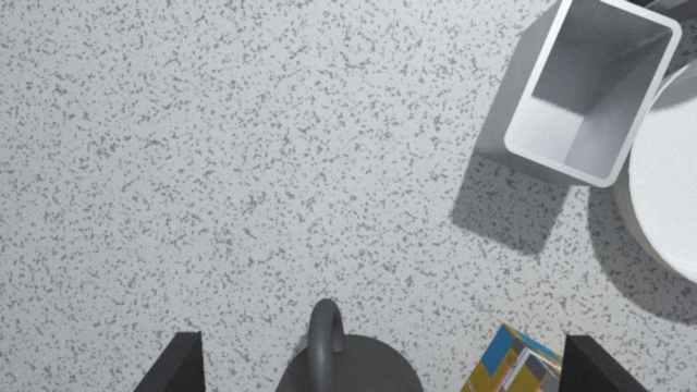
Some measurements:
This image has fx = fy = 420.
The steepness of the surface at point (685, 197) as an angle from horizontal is 0°.
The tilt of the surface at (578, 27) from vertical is 0°.
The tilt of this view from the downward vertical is 5°.
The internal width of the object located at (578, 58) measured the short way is 4.3 centimetres.
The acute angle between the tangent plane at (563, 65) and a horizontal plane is 0°.
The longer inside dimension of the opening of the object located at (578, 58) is 6.7 centimetres.
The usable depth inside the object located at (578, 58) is 4.8 centimetres.
